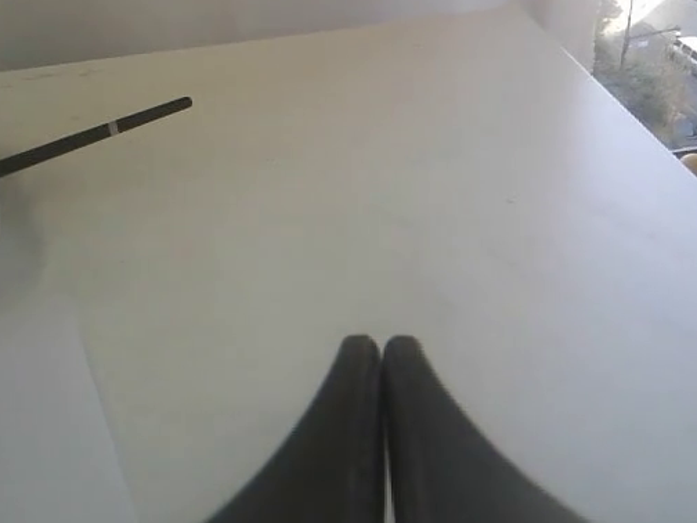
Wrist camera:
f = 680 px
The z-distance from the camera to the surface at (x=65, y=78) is 66.0 cm.
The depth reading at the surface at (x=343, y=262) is 40.1 cm.
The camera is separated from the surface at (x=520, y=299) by 36.2 cm.
